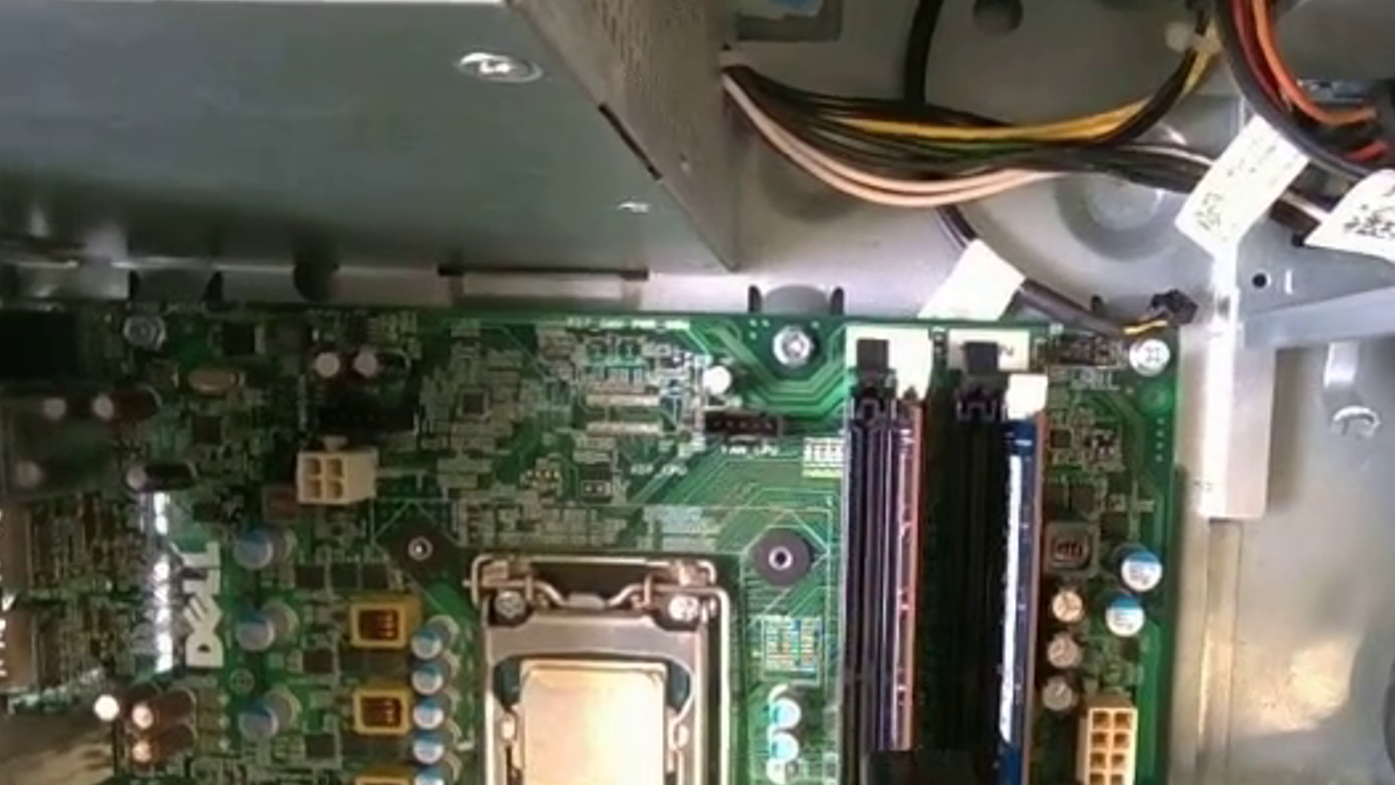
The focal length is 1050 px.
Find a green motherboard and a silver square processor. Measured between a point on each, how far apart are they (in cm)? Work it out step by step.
Green motherboard: at (489, 600), depth ≈ 21.6 cm
Silver square processor: at (587, 746), depth ≈ 21.6 cm
Offset across the image ≈ 3.6 cm
Depth offset = 21.6 − 21.6 = 0.0 cm
Distance = √(offset across the image² + depth offset²) = √(3.6² + 0.0²) = 3.6 cm
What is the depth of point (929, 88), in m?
0.217
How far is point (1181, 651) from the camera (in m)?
0.231
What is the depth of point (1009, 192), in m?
0.220
